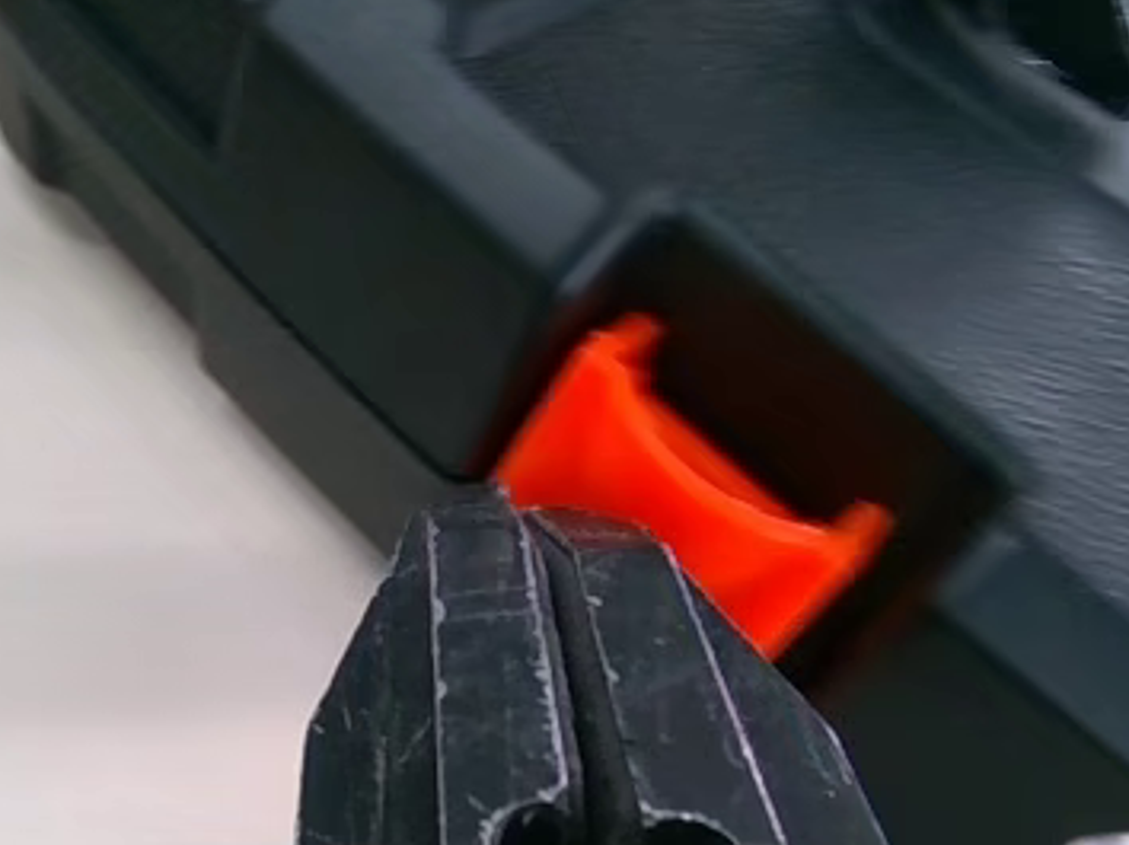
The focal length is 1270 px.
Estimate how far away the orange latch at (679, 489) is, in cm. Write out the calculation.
True size ≈ 3.0 cm
Opposite edges: (548, 382), (825, 609)
Size in the image = √((825 − 548)² + (609 − 382)²) = 358 px
Distance = focal length × true size / size in the image = 1270 × 3.0 / 358 = 10.6 cm
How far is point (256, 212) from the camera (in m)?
0.129
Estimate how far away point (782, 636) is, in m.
0.105
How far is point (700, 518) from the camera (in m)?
0.098
